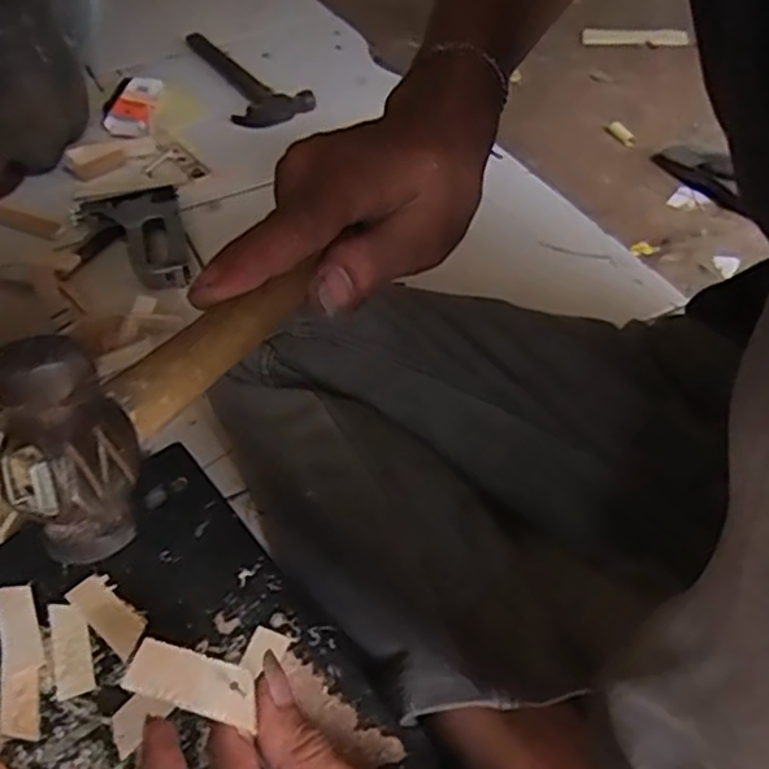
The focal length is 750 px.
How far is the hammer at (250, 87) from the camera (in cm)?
107.9
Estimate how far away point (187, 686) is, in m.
0.27
